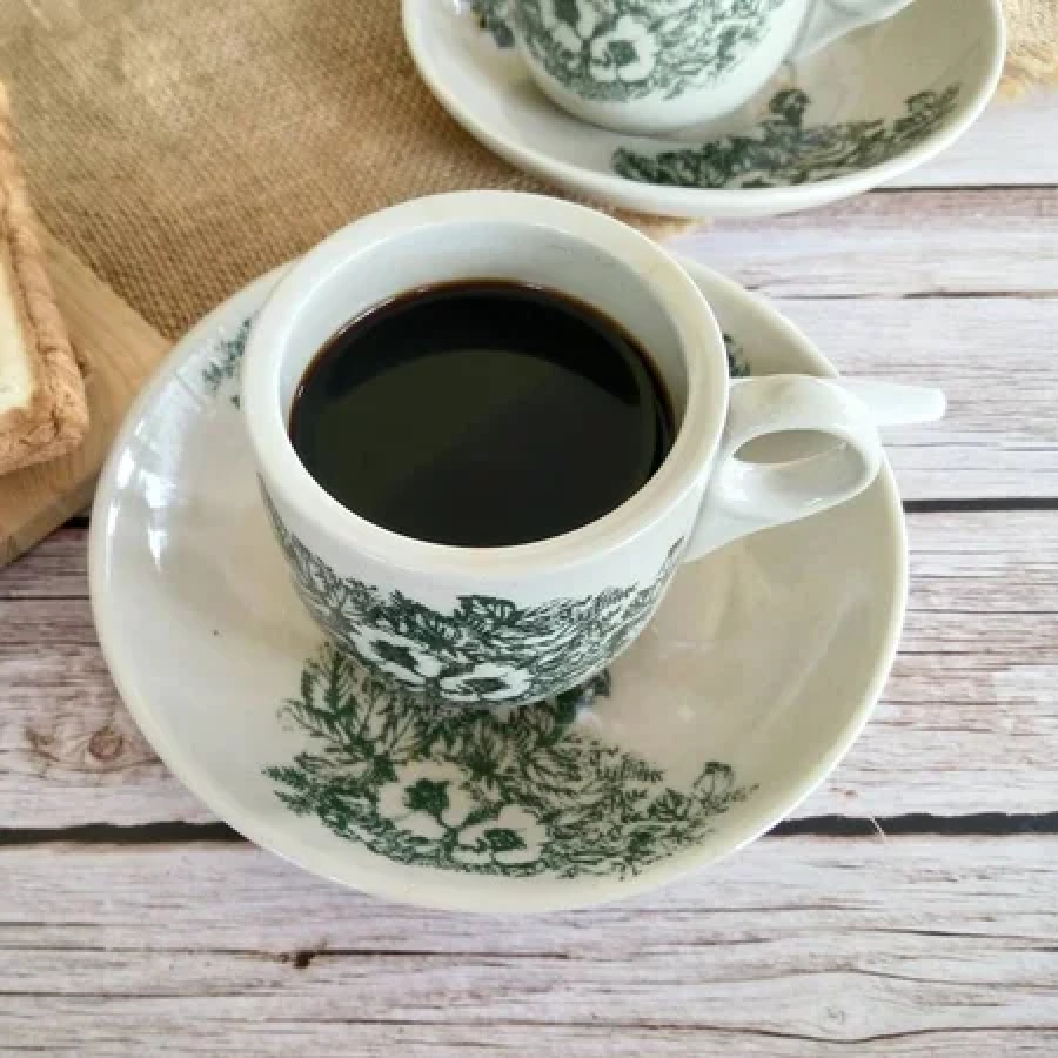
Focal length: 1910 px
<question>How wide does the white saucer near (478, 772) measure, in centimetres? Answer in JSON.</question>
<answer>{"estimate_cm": 13.4}</answer>
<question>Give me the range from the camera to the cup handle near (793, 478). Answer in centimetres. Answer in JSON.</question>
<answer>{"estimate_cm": 31.7}</answer>
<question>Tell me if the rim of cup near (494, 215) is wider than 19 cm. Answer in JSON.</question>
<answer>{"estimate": false}</answer>
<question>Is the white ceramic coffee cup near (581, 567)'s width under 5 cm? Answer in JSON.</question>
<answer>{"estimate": false}</answer>
